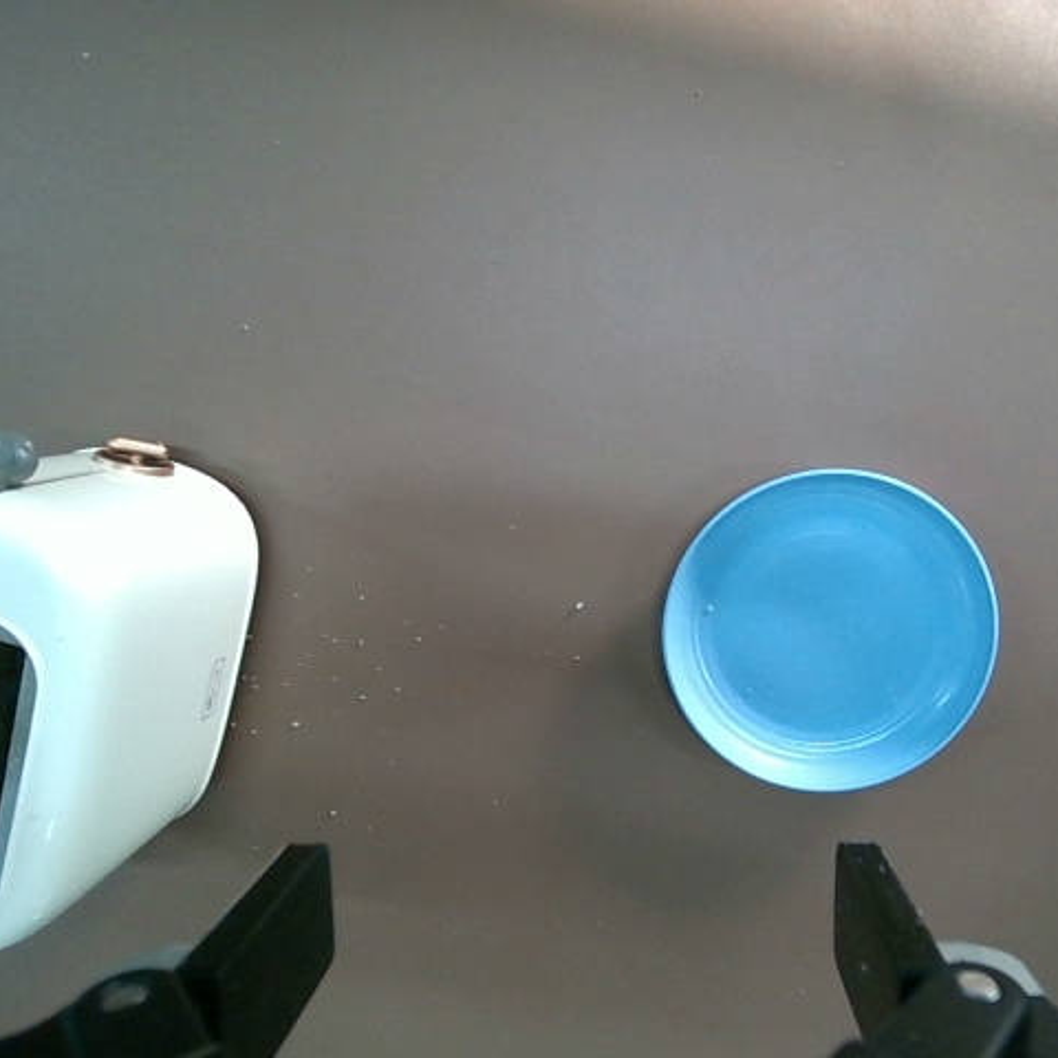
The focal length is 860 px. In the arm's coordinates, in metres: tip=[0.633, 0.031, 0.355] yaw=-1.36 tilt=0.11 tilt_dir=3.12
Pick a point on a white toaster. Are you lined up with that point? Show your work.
White toaster: pixel (91, 585)
Where the gripper would land: (638, 522)
Offset right in the picture: about -0.234 m
Offset up in the picture: about 0.005 m (as if seen from straight overhead; perspective puts the point's pixel below the landing spot)
Picture right, in the arm's axes = (cos(yaw), sin(yaw)) = (cos(-1.36), sin(-1.36)) = (0.209, -0.978)
Picture up, in the arm's axes = (-sin(yaw), cos(yaw)) = (0.978, 0.209)
Move = offset right * picture right + offset up * picture up = -0.234 * (0.209, -0.978) + 0.005 * (0.978, 0.209) = (-0.044, 0.230) m
Target = tip + move = (0.633, 0.031) + (-0.044, 0.230) = (0.589, 0.261) m
Distance to move = sqrt((-0.044)^2 + 0.230^2) = 0.234 m
Lined up (within 0.02 m)? 0.234 >= 0.02, so no
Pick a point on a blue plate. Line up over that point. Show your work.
Blue plate: pixel (832, 622)
Where the gripper would land: (638, 522)
Offset right in the picture: about 0.118 m
Offset up in the picture: about -0.064 m
Picture right, in the arm's axes = (cos(yaw), sin(yaw)) = (cos(-1.36), sin(-1.36)) = (0.209, -0.978)
Picture up, in the arm's axes = (-sin(yaw), cos(yaw)) = (0.978, 0.209)
Move = offset right * picture right + offset up * picture up = 0.118 * (0.209, -0.978) + (-0.064) * (0.978, 0.209) = (-0.038, -0.129) m
Target = tip + move = (0.633, 0.031) + (-0.038, -0.129) = (0.595, -0.098) m
Distance to move = sqrt((-0.038)^2 + (-0.129)^2) = 0.134 m
Lined up to begin with (within 0.02 m)? 0.134 >= 0.02, so no
